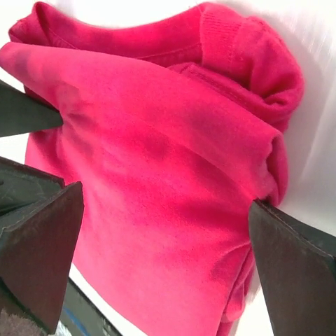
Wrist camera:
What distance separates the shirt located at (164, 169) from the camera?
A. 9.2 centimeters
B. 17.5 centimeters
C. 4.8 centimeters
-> B
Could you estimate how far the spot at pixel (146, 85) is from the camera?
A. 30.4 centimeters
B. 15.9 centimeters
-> B
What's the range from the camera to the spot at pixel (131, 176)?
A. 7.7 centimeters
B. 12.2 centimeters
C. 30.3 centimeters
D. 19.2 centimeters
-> D
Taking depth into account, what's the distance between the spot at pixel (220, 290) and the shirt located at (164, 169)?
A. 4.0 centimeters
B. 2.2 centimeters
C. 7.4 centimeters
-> C
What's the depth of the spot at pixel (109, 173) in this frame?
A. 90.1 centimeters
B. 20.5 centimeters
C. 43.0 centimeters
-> B
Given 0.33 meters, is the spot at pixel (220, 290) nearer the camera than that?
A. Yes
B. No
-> A
